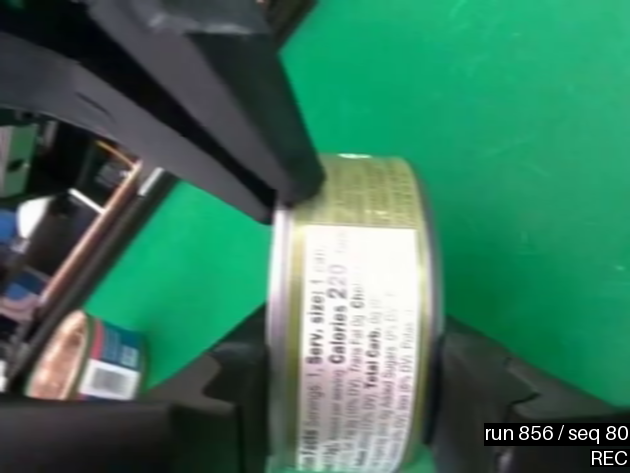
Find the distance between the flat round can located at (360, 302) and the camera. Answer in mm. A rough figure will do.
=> 80 mm
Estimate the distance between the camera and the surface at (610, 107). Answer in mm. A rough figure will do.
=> 131 mm
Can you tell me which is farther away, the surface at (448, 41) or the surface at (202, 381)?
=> The surface at (448, 41)
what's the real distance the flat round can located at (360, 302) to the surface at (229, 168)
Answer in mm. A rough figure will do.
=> 38 mm
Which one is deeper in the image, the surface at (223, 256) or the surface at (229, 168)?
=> The surface at (223, 256)
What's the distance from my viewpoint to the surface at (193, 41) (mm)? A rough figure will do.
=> 75 mm
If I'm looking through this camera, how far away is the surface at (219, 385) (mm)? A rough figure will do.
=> 61 mm
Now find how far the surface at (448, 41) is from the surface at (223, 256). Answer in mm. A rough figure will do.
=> 174 mm
